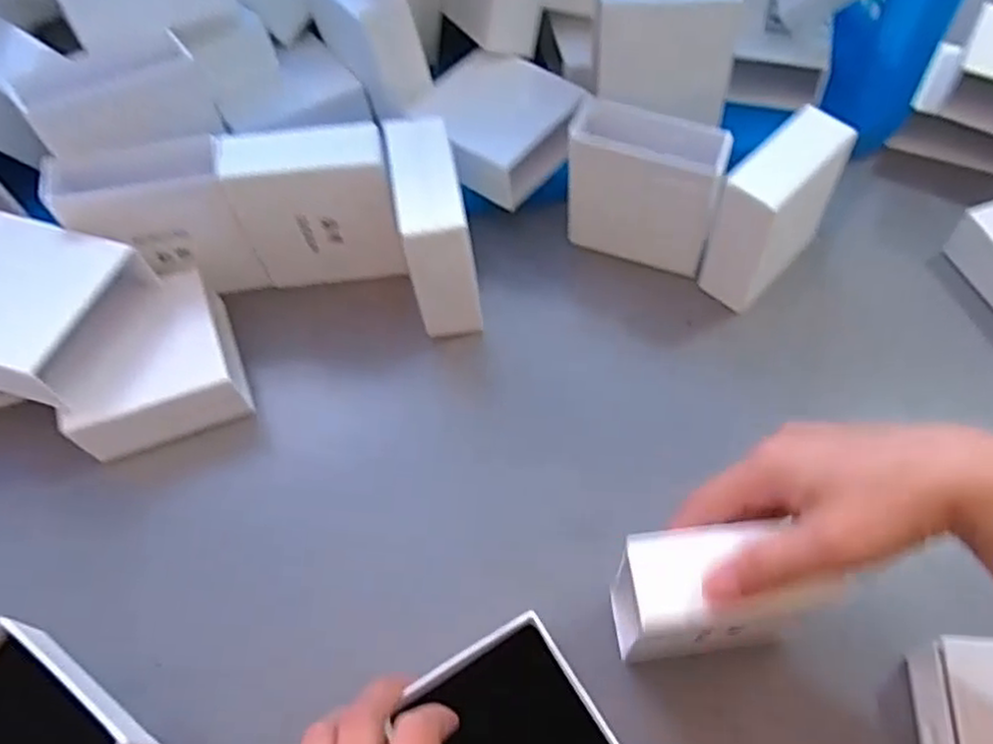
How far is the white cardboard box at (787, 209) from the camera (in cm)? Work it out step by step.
Edges: (817, 107), (725, 307)
True size ≈ 14.2 cm
Size in the image = √((817 − 725)² + (307 − 107)²) = 220 px
Focal length ≈ 700 px
Distance = focal length × true size ÷ size in the image = 700 × 14.2 ÷ 220 = 45.2 cm
